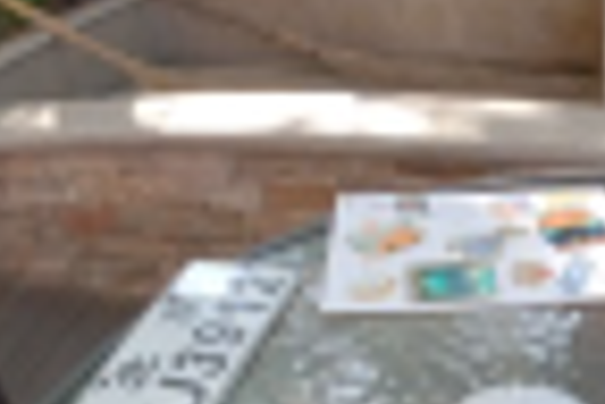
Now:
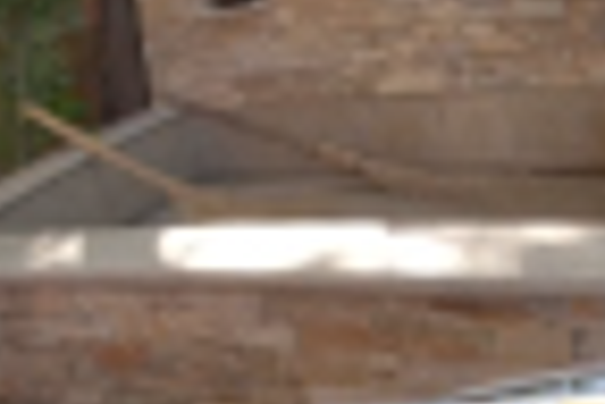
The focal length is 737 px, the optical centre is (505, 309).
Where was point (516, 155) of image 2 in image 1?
[469, 47]
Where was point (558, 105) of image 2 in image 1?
[513, 0]
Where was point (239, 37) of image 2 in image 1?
out of view
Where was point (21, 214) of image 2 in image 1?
out of view
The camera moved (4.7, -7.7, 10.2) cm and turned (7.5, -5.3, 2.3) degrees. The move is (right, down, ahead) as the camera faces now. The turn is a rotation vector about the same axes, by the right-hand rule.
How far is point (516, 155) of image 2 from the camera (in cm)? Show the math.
In image 1: (469, 47)
Lens distortion: too large to triangulate
Estimated depth ≈ 308.6 cm
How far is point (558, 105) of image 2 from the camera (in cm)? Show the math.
In image 1: (513, 0)
Lens distortion: too large to triangulate
Estimated depth ≈ 296.1 cm
